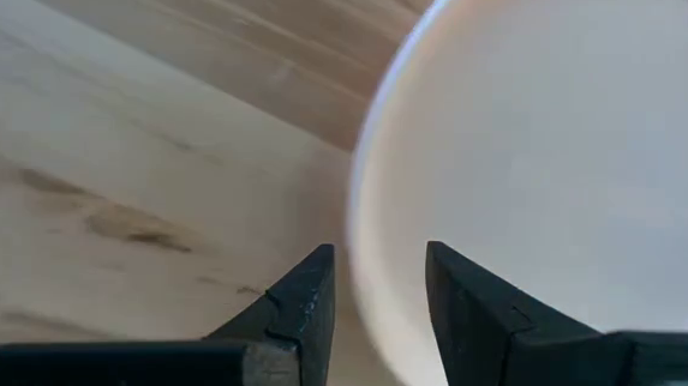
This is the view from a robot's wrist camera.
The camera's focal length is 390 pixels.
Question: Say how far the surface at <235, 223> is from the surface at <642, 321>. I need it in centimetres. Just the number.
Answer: 17.1

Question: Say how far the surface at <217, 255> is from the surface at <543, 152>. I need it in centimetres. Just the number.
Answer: 11.4

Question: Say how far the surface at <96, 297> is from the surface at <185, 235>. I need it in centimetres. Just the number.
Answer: 3.8

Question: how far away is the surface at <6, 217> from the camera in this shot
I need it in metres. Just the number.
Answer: 0.115

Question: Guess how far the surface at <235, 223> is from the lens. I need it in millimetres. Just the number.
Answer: 126

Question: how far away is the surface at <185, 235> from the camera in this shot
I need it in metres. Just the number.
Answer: 0.125

